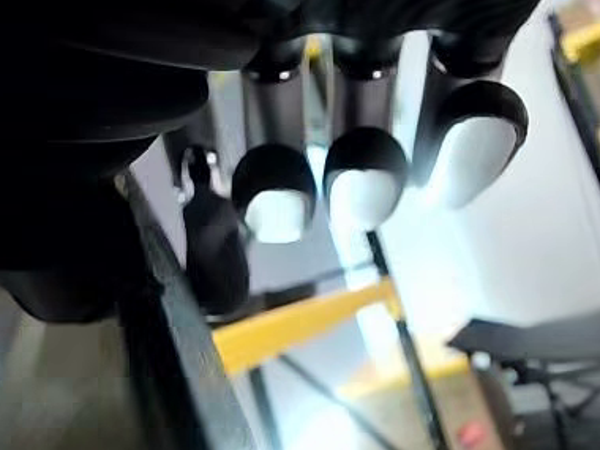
1. The spot at pixel (108, 135) and the spot at pixel (354, 171): which of them is farther from the lens?
1) the spot at pixel (354, 171)
2) the spot at pixel (108, 135)
1) the spot at pixel (354, 171)
2. Please tell me the depth of the spot at pixel (479, 130) as seen from the camera.
1) 10 centimetres
2) 6 centimetres
1) 10 centimetres
3. Depth of the spot at pixel (398, 27) from the viewer?
1) 5 centimetres
2) 9 centimetres
2) 9 centimetres
4. For this image, determine the depth of the spot at pixel (466, 19).
1) 13 centimetres
2) 8 centimetres
3) 21 centimetres
4) 5 centimetres
2) 8 centimetres
